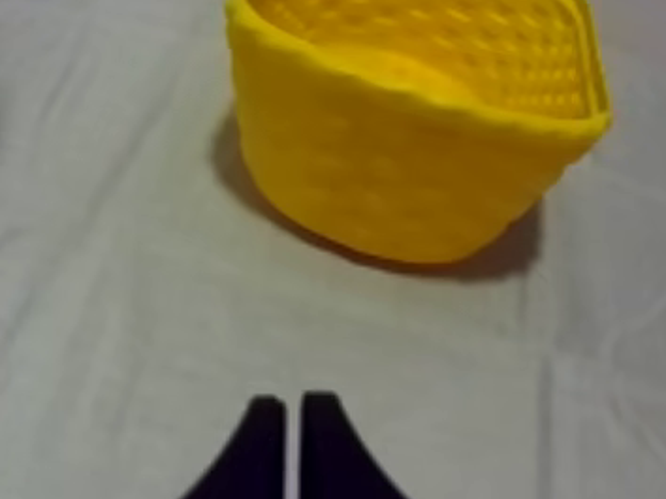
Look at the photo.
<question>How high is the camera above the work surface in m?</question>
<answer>0.258</answer>
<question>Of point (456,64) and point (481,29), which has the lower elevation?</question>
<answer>point (456,64)</answer>
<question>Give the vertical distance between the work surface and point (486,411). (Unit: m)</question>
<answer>0.000</answer>
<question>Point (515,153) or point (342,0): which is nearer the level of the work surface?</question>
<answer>point (342,0)</answer>
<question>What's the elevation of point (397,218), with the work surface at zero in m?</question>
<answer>0.036</answer>
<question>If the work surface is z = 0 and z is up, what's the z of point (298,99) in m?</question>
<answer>0.085</answer>
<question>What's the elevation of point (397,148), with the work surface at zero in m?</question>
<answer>0.079</answer>
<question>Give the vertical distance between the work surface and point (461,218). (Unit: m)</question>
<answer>0.044</answer>
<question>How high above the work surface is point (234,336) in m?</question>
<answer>0.000</answer>
